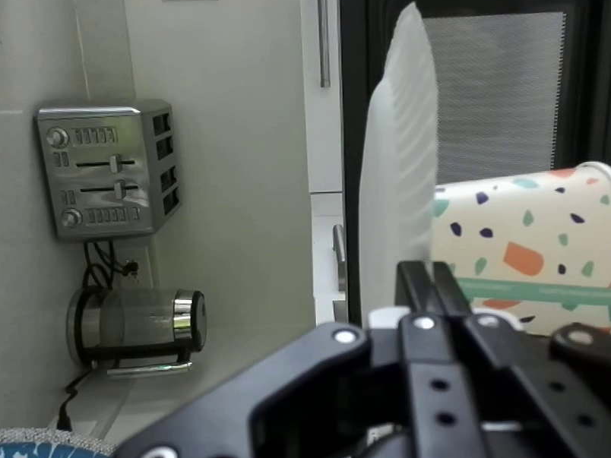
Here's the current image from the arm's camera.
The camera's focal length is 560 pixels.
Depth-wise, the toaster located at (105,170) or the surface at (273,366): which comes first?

the surface at (273,366)

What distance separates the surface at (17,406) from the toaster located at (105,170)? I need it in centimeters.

41.8 cm

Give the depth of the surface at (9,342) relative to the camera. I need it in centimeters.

89.3 cm

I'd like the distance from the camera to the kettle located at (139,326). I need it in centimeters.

110.4 cm

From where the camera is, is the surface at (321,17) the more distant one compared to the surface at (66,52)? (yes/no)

no

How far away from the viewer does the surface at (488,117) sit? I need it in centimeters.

51.4 cm

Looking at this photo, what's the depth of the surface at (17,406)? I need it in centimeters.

90.2 cm

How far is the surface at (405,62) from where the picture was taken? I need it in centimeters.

18.9 cm

